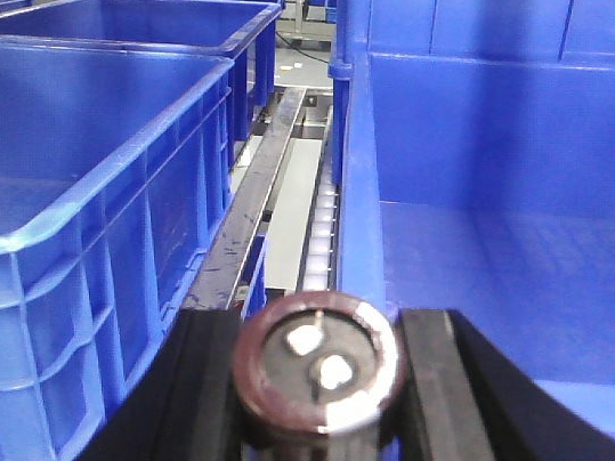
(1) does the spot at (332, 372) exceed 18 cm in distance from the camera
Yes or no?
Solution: No
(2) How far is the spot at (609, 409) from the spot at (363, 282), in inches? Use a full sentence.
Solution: Going straight from the spot at (609, 409) to the spot at (363, 282) covers 3.5 in.
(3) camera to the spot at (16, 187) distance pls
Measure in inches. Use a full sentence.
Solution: The camera sees the spot at (16, 187) at a depth of 25.3 in.
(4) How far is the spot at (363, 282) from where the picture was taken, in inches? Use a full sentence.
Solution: Relative to the camera, the spot at (363, 282) sits at a depth of 8.4 in.
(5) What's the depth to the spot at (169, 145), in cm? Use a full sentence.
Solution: The distance from the camera to the spot at (169, 145) is 40.2 cm.
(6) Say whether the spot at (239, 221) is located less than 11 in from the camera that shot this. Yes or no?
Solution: No
